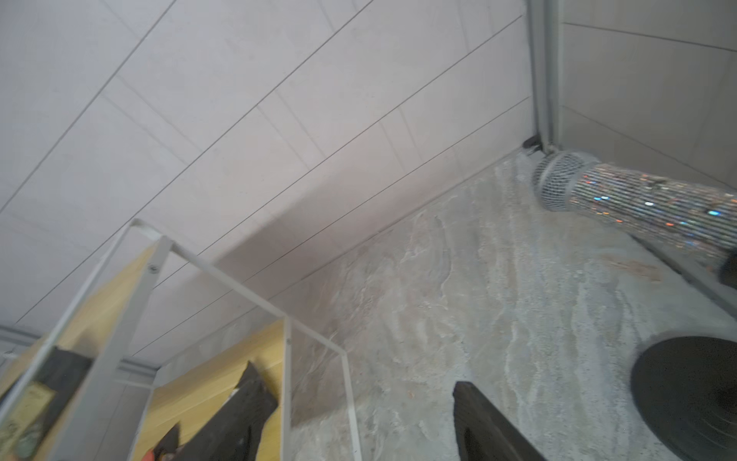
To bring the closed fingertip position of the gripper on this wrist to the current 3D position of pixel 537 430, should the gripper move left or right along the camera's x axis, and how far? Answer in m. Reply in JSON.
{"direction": "right", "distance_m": 0.197}

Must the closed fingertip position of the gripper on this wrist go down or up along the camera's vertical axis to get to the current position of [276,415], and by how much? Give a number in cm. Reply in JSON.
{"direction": "down", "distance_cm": 12.0}

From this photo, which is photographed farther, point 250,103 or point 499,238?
point 499,238

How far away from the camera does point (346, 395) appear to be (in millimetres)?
422

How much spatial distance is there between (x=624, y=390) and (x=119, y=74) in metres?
0.691

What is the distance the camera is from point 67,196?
1.429ft

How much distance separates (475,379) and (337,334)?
25.2 cm

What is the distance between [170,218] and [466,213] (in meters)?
0.565

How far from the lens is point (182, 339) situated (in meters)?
0.742

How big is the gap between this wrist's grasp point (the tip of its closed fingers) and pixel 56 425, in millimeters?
185

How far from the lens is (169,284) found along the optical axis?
60.4 cm

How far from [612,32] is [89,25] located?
0.613 m

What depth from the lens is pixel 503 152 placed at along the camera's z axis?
0.512m

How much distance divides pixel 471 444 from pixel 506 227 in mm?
415

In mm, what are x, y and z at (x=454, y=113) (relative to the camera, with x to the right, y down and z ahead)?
(169, -213, 449)

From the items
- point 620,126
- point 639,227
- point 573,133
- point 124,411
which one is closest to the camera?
point 639,227

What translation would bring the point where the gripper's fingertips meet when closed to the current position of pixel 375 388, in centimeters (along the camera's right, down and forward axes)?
(2.8, 16.0, 30.9)

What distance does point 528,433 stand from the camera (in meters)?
0.284

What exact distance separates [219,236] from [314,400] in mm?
356

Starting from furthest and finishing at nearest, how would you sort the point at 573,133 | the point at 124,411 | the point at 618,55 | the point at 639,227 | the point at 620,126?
the point at 124,411 → the point at 573,133 → the point at 620,126 → the point at 618,55 → the point at 639,227

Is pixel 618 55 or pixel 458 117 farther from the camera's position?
pixel 458 117

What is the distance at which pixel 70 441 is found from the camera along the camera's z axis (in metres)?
0.136

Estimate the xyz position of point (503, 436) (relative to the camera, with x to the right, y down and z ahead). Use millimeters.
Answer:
(37, 45, 66)

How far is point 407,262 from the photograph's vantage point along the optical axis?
49.8cm

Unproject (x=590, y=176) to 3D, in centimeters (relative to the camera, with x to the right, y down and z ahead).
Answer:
(18.0, -4.9, 19.9)

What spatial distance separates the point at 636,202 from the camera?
0.562 feet

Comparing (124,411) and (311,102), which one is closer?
(311,102)
